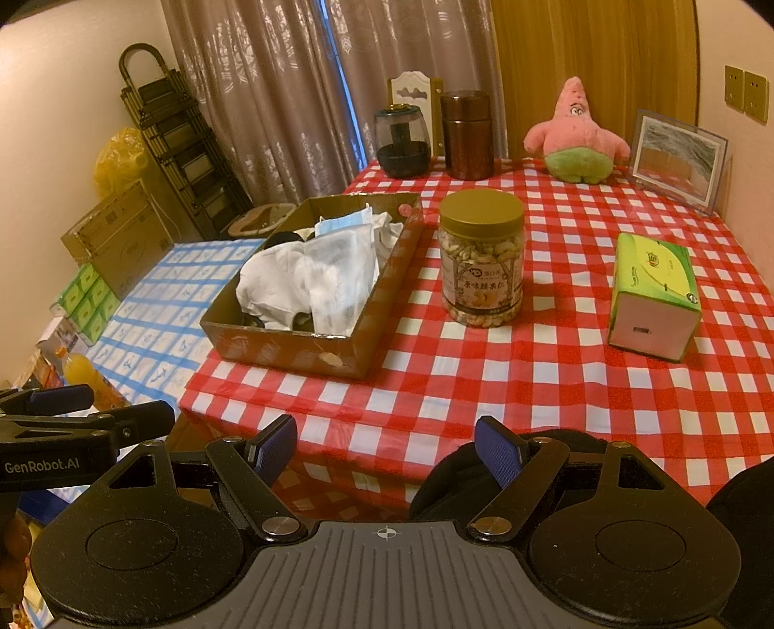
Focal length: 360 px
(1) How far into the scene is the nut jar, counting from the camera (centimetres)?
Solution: 34.8 centimeters
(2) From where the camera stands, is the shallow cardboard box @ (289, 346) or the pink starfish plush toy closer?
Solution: the shallow cardboard box
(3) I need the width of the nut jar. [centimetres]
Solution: 9.1 centimeters
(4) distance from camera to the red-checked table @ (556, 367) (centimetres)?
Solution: 34.5 centimeters
